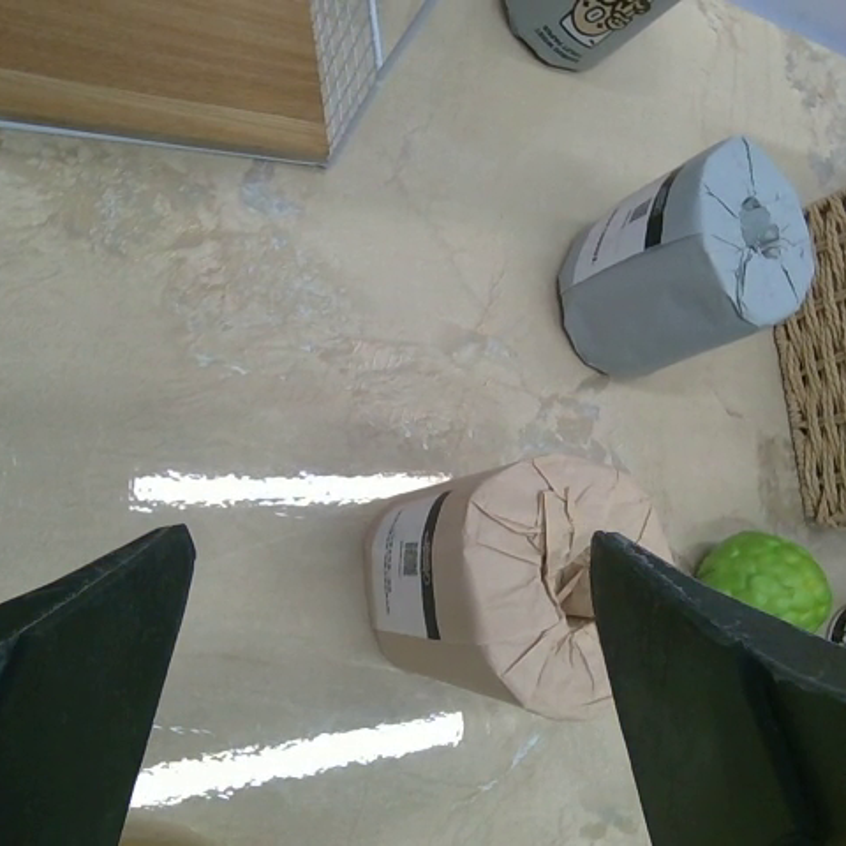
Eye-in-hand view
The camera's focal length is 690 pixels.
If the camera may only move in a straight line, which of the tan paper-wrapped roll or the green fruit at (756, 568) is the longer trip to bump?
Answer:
The green fruit
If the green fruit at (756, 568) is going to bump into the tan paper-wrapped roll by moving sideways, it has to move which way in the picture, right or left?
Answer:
Left
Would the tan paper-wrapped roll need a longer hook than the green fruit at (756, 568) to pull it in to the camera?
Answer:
No
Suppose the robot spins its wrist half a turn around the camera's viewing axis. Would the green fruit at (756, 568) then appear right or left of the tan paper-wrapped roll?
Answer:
Left
